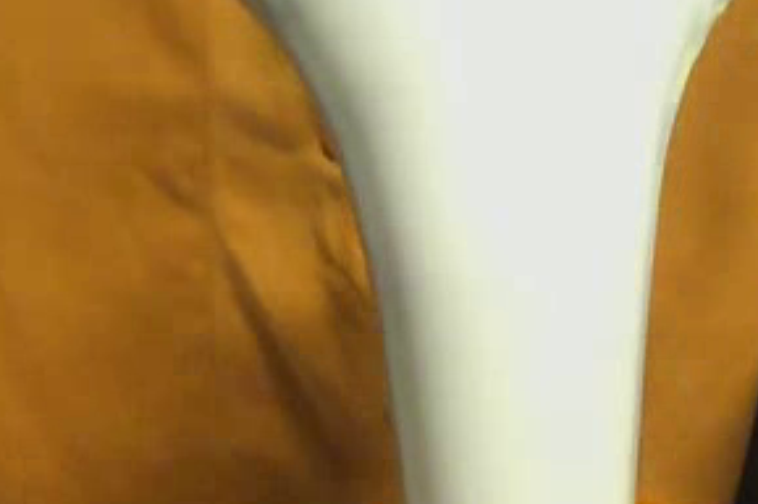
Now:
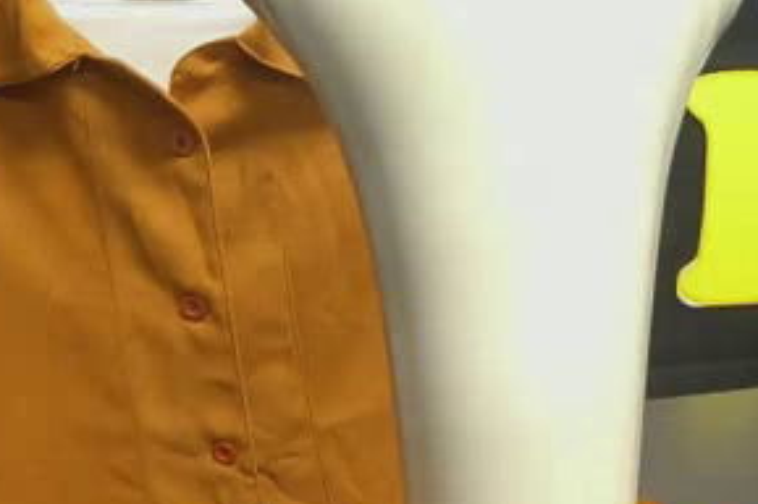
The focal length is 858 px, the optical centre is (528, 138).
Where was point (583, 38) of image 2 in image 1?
moved
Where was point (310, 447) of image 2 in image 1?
hidden
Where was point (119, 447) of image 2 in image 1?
[170, 124]
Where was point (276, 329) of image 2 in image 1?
out of view
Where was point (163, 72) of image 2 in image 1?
out of view
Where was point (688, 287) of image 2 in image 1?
out of view
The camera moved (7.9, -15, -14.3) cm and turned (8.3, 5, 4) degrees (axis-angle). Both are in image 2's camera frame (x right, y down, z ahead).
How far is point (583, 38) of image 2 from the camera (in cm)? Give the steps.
In image 1: it moved, so can't triangulate
Depth by eye ~ 10.7 cm
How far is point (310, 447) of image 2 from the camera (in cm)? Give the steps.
In image 1: hidden, so can't triangulate
Depth by eye ~ 43.0 cm
